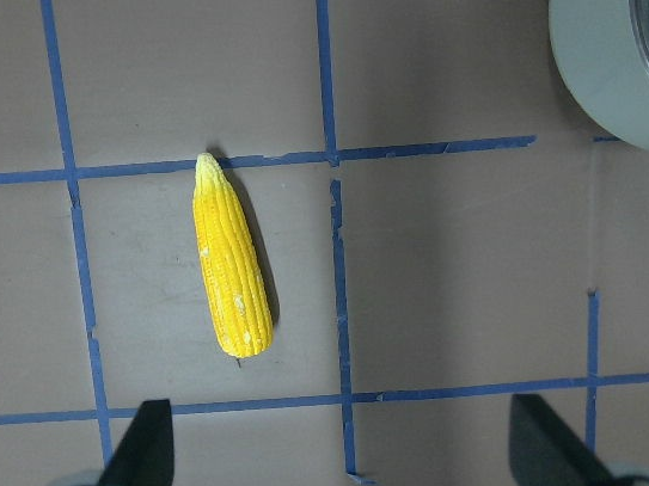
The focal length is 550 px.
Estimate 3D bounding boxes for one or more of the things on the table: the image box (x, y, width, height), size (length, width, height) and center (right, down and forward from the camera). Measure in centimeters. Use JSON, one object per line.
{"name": "yellow corn cob", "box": [192, 153, 81, 205], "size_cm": [18.7, 5.1, 2.7], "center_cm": [-8.7, 1.3, 50.3]}

